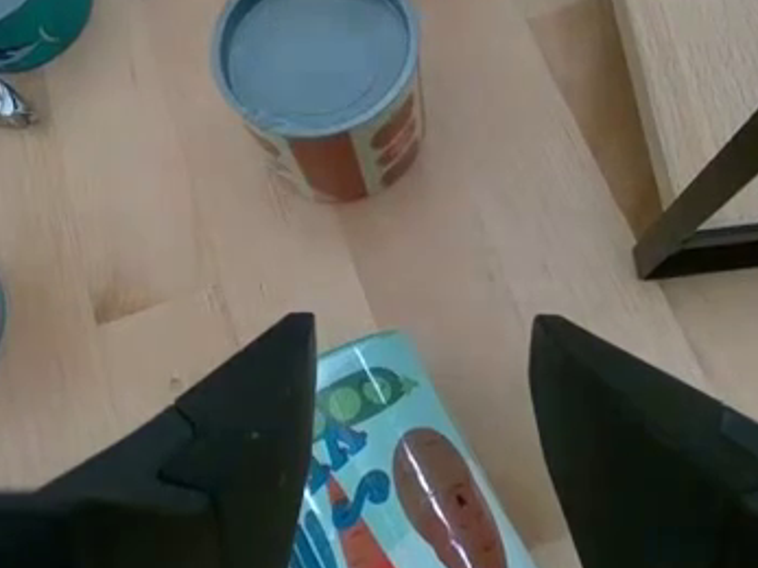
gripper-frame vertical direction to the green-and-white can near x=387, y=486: down
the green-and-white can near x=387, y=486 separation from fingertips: 7.4cm
